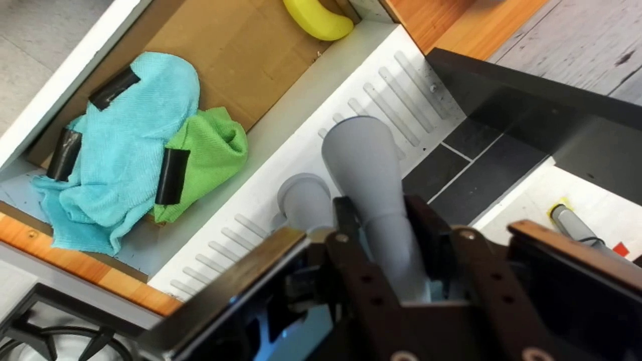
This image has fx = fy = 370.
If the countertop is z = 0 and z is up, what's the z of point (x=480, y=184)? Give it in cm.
6.9

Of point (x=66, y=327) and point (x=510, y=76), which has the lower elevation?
point (x=66, y=327)

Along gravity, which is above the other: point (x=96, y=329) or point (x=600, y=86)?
point (x=600, y=86)

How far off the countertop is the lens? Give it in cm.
31.0

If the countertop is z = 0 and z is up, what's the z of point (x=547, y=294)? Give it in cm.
23.8

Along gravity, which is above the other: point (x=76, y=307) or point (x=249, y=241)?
point (x=76, y=307)

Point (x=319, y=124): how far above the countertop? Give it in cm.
0.0

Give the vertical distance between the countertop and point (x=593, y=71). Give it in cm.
9.3

